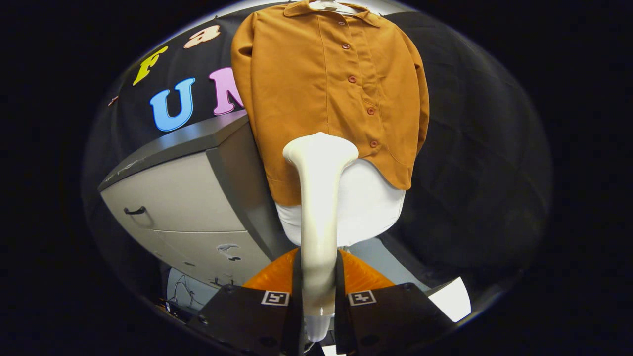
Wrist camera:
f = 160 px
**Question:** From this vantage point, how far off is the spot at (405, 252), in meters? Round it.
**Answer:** 0.78 meters

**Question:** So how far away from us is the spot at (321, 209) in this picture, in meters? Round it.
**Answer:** 0.13 meters

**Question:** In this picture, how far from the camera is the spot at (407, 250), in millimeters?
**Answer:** 787 millimeters

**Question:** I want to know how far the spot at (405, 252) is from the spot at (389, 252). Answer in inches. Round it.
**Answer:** 4 inches

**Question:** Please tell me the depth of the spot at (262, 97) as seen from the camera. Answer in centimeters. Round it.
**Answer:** 24 centimeters

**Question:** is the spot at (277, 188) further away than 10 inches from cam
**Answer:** Yes

